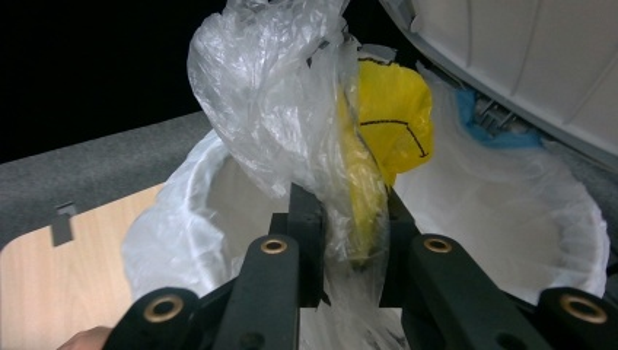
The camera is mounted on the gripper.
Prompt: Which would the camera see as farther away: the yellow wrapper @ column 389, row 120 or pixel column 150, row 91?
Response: Pixel column 150, row 91 is further.

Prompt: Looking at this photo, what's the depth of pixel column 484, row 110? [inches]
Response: Pixel column 484, row 110 sits about 8.1 inches away.

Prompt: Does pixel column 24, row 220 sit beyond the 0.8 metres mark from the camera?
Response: yes

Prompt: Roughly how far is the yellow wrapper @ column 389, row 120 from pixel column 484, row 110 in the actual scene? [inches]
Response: They're about 5.8 inches apart.

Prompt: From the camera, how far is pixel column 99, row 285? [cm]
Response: I'd estimate 36.2 centimetres.

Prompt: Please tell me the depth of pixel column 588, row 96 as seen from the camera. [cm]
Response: Estimated at 14.6 centimetres.

